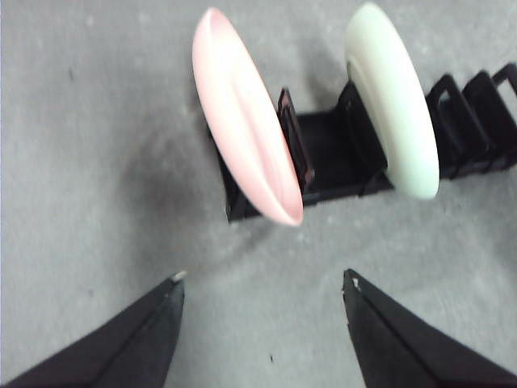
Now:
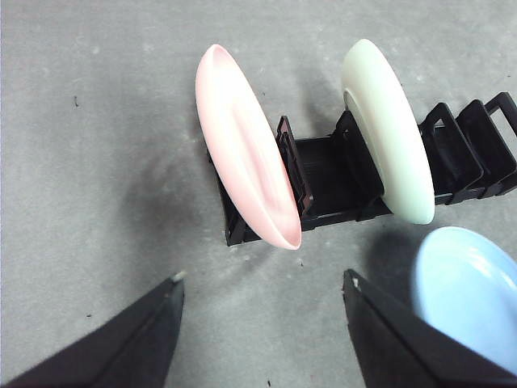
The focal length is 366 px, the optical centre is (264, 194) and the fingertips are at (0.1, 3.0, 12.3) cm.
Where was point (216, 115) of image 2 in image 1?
[215, 85]
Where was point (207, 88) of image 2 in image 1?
[205, 58]
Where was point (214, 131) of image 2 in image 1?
[212, 101]
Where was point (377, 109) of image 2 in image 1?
[382, 78]
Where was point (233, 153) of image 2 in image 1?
[233, 124]
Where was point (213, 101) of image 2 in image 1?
[211, 70]
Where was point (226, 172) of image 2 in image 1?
[226, 146]
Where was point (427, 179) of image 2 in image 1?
[432, 152]
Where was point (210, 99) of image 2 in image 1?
[208, 67]
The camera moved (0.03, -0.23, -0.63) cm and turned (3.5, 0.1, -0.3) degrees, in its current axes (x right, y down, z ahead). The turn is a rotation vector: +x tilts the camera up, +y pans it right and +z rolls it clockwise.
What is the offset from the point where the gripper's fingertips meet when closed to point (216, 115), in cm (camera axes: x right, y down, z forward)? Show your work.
In image 1: (215, 85)
Lens distortion: small
Corrected for the turn = (215, 85) rotated by (-3.5, -0.1, 0.3) degrees = (216, 109)
Disparity in y = 109 - 115 = -6 px, too small to triangulate
Depth by eye ≈ 27.0 cm
Right of the camera = (x - centre x) * depth / focal length = (216 - 264) * 27.0 / 366 = -3.5 cm
Down from the camera = (y - centre y) * depth / focal length = (115 - 194) * 27.0 / 366 = -5.8 cm
From the fingertips = (right, down, depth) - fingertips = (-3.5, -5.8, 27.0) - (0.1, 3.0, 12.3) = (-3.6, -8.8, 14.7) cm
Between the fingers? no
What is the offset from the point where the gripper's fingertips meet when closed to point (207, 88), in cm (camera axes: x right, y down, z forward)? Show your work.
In image 1: (205, 58)
Lens distortion: small
Corrected for the turn = (205, 58) rotated by (-3.5, -0.1, 0.3) degrees = (206, 83)
Disparity in y = 83 - 88 = -5 px, too small to triangulate
Depth by eye ≈ 27.9 cm
Right of the camera = (x - centre x) * depth / focal length = (207 - 264) * 27.9 / 366 = -4.3 cm
Down from the camera = (y - centre y) * depth / focal length = (88 - 194) * 27.9 / 366 = -8.1 cm
From the fingertips = (right, down, depth) - fingertips = (-4.3, -8.1, 27.9) - (0.1, 3.0, 12.3) = (-4.4, -11.1, 15.6) cm
Between the fingers? no
